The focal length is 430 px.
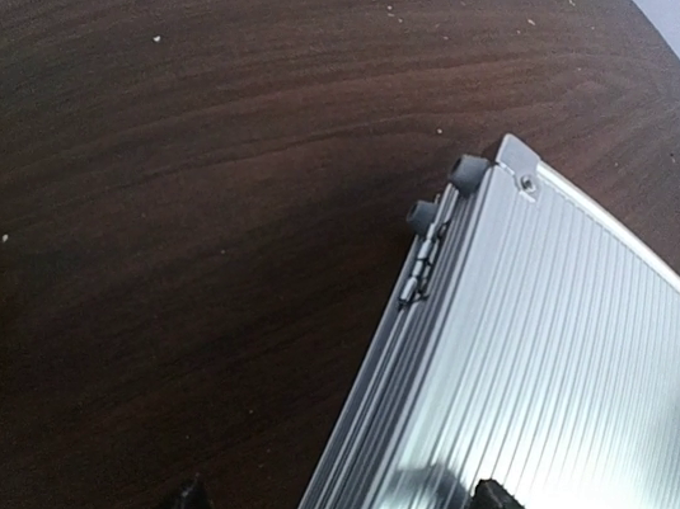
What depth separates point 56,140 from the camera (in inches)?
6.13

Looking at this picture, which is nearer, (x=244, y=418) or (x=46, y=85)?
(x=244, y=418)

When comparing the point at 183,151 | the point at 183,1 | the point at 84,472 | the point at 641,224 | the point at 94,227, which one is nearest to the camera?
the point at 84,472

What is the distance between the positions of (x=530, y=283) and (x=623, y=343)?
47 mm

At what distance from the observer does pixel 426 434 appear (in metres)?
0.09

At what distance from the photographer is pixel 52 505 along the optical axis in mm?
109

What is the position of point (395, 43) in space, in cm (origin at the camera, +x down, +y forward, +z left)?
(-12.4, 23.0, -3.3)

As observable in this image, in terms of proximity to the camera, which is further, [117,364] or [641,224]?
[641,224]

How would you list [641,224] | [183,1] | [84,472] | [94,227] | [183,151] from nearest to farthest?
[84,472], [94,227], [183,151], [183,1], [641,224]

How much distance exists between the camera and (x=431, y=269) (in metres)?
0.13

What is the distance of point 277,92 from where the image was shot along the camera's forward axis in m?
0.19

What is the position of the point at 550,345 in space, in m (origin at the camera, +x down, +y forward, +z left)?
(0.026, 0.113, -0.062)

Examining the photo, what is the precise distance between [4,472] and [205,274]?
4.34 inches

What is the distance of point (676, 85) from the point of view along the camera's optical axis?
368 mm

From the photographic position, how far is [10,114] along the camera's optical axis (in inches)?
6.03

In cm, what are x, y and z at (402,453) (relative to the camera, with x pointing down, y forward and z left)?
(4.6, 9.2, -1.5)

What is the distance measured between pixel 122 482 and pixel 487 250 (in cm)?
14.2

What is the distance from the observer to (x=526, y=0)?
30.8 cm

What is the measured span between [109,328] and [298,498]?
0.09 metres

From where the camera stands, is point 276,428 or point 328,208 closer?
point 276,428

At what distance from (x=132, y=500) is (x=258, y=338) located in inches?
2.99

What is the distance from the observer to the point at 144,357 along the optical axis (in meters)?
0.14

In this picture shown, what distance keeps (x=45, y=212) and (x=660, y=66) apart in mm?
573
